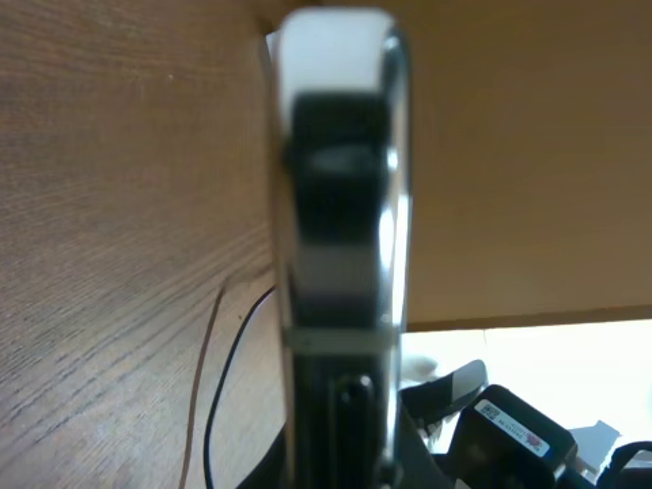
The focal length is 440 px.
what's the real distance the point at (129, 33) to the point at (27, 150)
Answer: The distance is about 0.129 m.
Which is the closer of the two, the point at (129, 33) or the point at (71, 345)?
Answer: The point at (71, 345), by the look of it.
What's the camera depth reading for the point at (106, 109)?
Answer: 0.275 m, roughly.
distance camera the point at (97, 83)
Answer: Maybe 0.270 m.
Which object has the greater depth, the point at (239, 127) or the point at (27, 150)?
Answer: The point at (239, 127) is the more distant one.
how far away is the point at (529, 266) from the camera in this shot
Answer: Roughly 0.875 m from the viewpoint.
